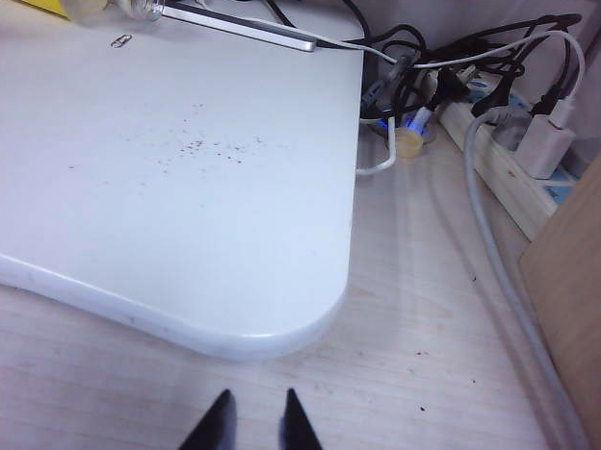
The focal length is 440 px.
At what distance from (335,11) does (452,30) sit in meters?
0.145

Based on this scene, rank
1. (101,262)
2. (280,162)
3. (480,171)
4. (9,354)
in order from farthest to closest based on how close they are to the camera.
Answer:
1. (480,171)
2. (280,162)
3. (9,354)
4. (101,262)

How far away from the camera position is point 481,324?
276 mm

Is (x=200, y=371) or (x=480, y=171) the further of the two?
(x=480, y=171)

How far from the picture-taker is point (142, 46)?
1.151 ft

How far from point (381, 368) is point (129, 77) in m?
0.255

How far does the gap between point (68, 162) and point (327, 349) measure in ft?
0.557

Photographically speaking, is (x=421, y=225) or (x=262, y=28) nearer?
(x=421, y=225)

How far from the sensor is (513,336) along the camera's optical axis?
0.274 metres

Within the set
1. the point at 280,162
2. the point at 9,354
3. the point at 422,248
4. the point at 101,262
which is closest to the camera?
the point at 101,262

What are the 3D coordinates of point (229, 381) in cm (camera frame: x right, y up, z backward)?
(-3.5, -7.7, -21.8)

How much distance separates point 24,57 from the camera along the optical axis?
304 millimetres

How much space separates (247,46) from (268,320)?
294 millimetres

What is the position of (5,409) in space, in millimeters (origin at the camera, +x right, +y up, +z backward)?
(-127, -80, -189)

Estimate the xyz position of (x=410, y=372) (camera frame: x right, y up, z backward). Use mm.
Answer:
(61, -81, -241)

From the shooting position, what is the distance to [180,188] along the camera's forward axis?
23.1 centimetres

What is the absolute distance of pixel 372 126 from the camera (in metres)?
0.439

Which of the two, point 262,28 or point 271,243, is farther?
point 262,28

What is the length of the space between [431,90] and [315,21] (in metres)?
0.147

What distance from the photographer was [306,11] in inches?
19.67

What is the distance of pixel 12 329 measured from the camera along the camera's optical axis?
217 mm

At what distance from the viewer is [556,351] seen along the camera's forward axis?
0.853ft

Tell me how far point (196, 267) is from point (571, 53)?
0.445m
